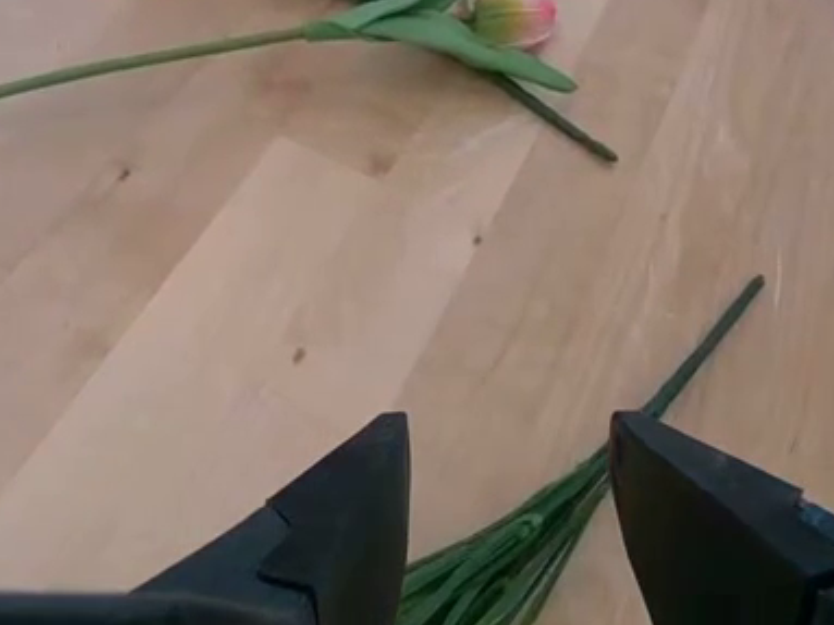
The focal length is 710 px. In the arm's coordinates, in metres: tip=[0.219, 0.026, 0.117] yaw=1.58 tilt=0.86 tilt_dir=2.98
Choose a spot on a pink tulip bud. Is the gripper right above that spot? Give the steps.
Pink tulip bud: pixel (510, 9)
Going straight down, the gripper lands at: (398, 584)
Offset right in the picture ≈ 0.037 m
Offset up in the picture ≈ 0.233 m
Picture right, in the arm's axes = (cos(yaw), sin(yaw)) = (cos(1.58), sin(1.58)) = (-0.009, 1.000)
Picture up, in the arm's axes = (-sin(yaw), cos(yaw)) = (-1.000, -0.009)
Move = offset right × picture right + offset up × picture up = 0.037 × (-0.009, 1.000) + 0.233 × (-1.000, -0.009) = (-0.233, 0.035) m
Goal = tip + move = (0.219, 0.026) + (-0.233, 0.035) = (-0.014, 0.061) m
Distance to move = √((-0.233)² + 0.035²) = 0.236 m
Lined up (within 0.02 m)? 0.236 ≥ 0.02, so no
